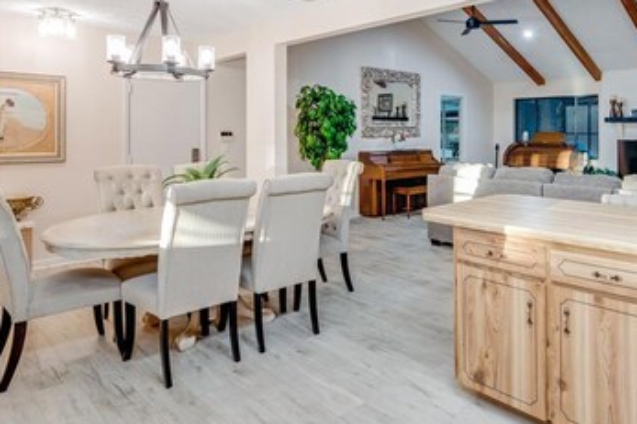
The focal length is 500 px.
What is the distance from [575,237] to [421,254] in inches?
139

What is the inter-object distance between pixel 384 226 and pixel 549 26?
4.32 meters

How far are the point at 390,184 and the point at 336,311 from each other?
4.16 m

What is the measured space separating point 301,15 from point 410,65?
4040 mm

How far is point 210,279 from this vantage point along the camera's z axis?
3040 millimetres

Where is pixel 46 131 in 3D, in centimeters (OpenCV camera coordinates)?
(-260, -85, 556)

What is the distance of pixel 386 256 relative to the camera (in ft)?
17.6

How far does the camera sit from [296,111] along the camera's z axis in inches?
276

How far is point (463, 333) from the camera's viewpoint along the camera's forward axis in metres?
2.42

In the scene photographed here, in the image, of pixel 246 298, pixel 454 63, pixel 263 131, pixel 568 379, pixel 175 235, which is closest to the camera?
pixel 568 379

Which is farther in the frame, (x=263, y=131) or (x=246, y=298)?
(x=263, y=131)

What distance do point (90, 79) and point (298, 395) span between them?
14.4 ft

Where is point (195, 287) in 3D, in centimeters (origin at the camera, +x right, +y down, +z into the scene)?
(-63, 39, 300)

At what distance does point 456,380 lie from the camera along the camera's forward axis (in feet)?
8.66

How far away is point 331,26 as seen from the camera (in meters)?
4.60

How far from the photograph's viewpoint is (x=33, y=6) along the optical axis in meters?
4.91

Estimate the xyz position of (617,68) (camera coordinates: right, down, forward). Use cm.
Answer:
(521, -248, 774)

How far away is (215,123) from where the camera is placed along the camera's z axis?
21.6 feet

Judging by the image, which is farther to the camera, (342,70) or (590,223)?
(342,70)

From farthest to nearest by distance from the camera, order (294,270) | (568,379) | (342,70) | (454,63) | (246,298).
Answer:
(454,63)
(342,70)
(246,298)
(294,270)
(568,379)

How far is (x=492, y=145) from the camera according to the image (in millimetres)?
10140

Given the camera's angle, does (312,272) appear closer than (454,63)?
Yes

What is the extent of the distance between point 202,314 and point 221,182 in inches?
47.9
